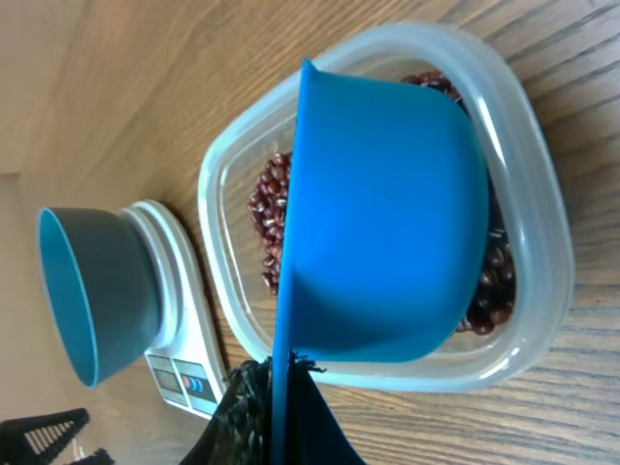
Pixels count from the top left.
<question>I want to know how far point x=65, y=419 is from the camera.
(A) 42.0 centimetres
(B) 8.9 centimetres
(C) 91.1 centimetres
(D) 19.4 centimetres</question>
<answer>(A)</answer>
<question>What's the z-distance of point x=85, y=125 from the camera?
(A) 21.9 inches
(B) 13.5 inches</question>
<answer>(A)</answer>
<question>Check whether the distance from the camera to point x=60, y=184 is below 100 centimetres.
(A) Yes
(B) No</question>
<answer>(A)</answer>
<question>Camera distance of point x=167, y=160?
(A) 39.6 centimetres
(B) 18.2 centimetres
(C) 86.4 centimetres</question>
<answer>(A)</answer>
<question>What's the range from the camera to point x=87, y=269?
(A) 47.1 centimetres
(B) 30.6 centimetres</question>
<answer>(B)</answer>
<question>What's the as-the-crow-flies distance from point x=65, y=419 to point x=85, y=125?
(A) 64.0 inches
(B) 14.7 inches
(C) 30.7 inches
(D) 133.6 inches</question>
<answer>(B)</answer>
